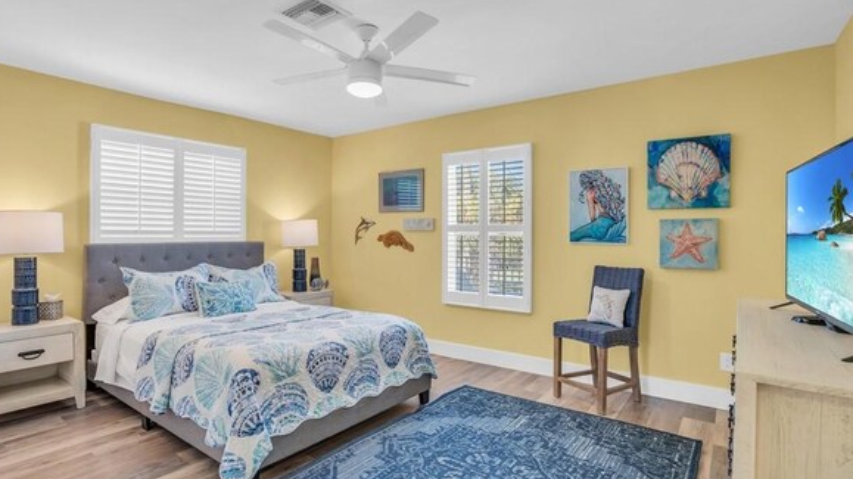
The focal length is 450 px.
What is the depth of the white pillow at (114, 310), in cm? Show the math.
Endpoints: (92, 318), (130, 301)
Actual span ≈ 33.9 cm
Span in the image = √((130 - 92)² + (318 - 301)²) = 42 px
Depth = focal length · actual span / span in the image = 450 · 33.9 / 42 = 363.2 cm
